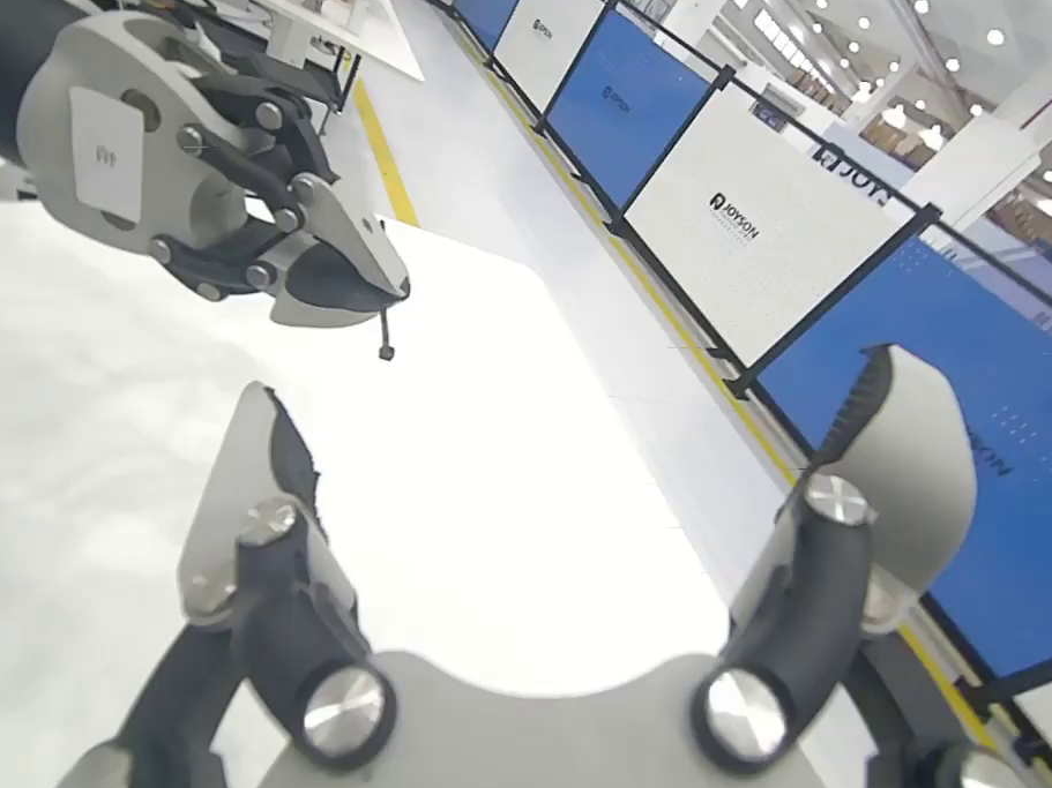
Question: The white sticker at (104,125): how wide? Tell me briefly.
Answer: Best guess: 25mm.

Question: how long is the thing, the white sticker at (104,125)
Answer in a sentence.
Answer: It's 43mm long.

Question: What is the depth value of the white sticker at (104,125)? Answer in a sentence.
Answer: That's 183mm.

